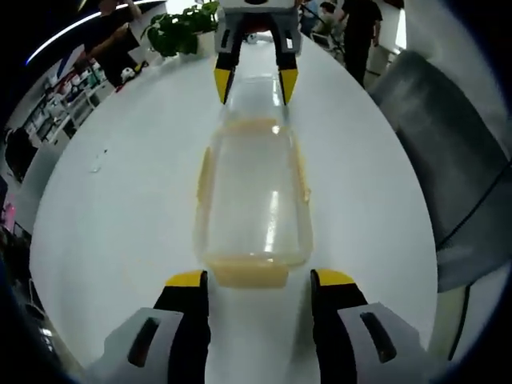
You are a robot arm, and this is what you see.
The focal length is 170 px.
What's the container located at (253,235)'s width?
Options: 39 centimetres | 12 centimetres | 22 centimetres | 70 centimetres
12 centimetres
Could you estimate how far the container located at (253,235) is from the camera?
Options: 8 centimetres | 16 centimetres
16 centimetres
